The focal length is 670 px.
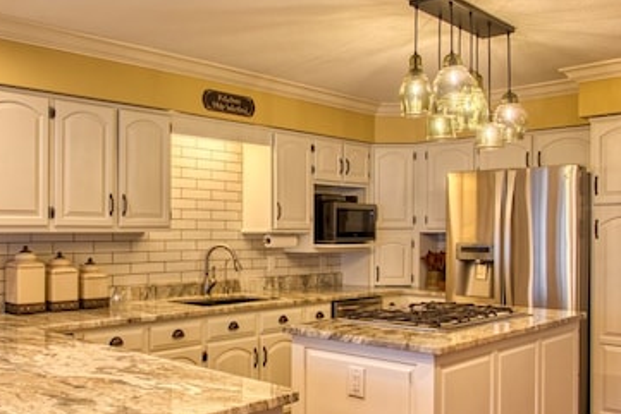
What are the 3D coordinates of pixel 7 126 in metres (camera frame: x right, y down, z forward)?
(-1.55, -0.42, 3.32)

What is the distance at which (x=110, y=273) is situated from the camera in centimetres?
412

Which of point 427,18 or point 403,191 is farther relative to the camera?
point 403,191

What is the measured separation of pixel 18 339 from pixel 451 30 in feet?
8.79

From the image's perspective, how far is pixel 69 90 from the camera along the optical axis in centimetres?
362

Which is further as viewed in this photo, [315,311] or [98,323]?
[315,311]

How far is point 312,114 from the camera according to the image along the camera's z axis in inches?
207

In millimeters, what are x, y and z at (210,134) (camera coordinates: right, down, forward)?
(-668, -478, 4473)

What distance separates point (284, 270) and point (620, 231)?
2.32 metres

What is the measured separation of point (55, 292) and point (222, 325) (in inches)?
40.0

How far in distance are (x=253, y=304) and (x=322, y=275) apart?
156 cm

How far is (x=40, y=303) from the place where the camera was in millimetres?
3524

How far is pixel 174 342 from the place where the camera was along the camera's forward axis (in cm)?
371

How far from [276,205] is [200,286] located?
803mm

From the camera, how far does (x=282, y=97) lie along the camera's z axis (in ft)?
16.4

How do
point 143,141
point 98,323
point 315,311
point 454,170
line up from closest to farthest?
1. point 98,323
2. point 143,141
3. point 315,311
4. point 454,170

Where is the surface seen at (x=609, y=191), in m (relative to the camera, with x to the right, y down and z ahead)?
(1.92, -0.09, 4.70)

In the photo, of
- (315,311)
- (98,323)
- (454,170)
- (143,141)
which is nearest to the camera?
(98,323)

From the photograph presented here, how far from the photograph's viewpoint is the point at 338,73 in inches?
186

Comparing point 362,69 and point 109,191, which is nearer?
point 109,191

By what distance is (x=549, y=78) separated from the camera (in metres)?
5.02

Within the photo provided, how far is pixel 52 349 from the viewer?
244cm

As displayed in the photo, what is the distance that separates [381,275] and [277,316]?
1.58 meters
